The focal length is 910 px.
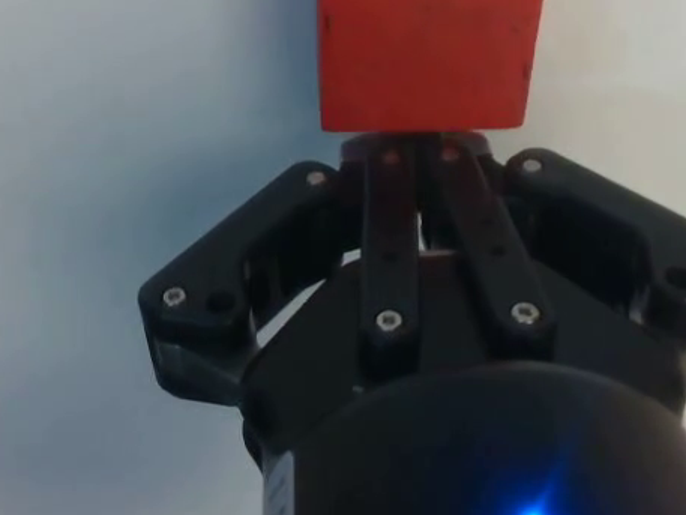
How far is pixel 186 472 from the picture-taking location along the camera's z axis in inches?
15.09

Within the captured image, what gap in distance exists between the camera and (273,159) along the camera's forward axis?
0.28 m

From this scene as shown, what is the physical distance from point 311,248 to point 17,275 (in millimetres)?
157

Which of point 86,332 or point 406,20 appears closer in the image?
point 406,20

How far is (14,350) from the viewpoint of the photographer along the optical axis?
0.33 m

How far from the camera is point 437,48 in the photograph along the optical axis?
0.598ft

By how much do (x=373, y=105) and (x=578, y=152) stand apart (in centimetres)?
11.5

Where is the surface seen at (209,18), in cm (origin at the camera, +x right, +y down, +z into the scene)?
(-3.7, -6.6, 25.2)

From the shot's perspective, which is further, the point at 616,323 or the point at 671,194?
the point at 671,194

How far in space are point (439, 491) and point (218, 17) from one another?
0.578 feet

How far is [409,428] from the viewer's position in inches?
4.68

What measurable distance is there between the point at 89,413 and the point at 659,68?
0.24 m

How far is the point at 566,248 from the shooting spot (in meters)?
0.19

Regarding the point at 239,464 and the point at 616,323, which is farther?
the point at 239,464

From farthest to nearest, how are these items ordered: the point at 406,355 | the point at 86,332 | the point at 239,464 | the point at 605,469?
the point at 239,464, the point at 86,332, the point at 406,355, the point at 605,469

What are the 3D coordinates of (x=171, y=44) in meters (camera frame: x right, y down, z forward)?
(-0.048, -0.060, 0.256)

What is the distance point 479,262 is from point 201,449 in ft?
0.81

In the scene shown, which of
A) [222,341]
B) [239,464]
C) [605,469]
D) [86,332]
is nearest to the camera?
[605,469]

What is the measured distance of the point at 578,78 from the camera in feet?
0.88

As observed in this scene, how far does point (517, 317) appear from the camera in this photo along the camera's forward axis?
0.466 ft

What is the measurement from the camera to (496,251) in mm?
159

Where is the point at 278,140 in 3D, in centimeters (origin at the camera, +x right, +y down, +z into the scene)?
(-2.0, -3.6, 27.6)

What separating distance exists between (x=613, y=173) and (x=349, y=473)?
20.0cm
